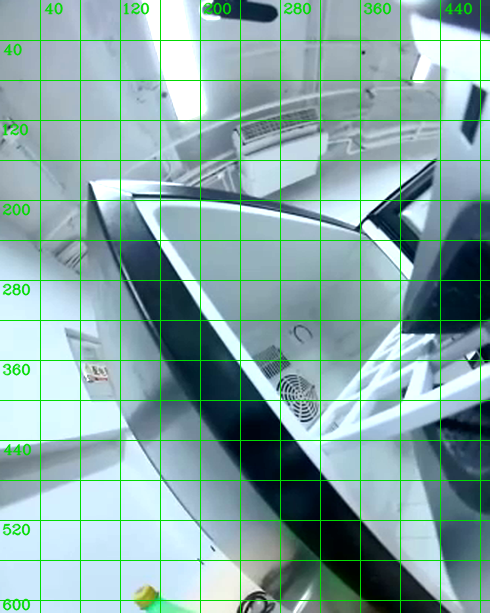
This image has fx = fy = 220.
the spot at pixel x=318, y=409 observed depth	31.5 centimeters
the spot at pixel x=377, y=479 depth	25.5 centimeters
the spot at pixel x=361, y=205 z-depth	232.4 centimeters
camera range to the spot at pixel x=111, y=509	80.2 centimeters
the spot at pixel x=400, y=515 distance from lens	18.7 centimeters
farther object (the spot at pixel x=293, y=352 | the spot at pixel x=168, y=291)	the spot at pixel x=293, y=352
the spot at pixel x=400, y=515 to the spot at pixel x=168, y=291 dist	41.9 centimeters
